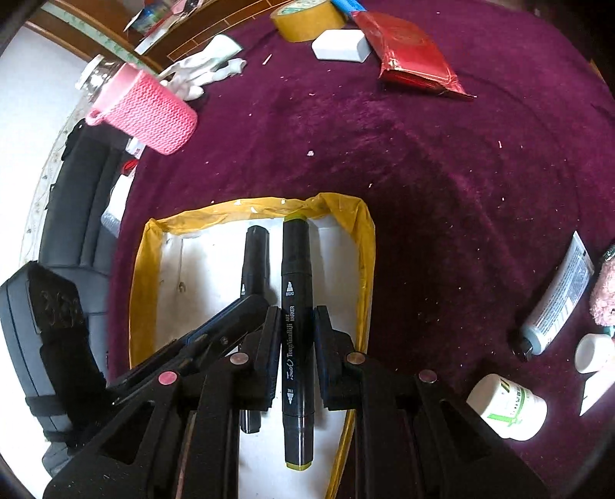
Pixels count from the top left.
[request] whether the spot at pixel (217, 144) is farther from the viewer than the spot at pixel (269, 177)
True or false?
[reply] True
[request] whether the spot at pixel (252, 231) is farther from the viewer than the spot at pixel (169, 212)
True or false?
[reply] False
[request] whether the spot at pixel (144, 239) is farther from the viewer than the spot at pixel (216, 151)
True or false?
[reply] False
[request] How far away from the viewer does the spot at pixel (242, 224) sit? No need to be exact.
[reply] Roughly 7 inches
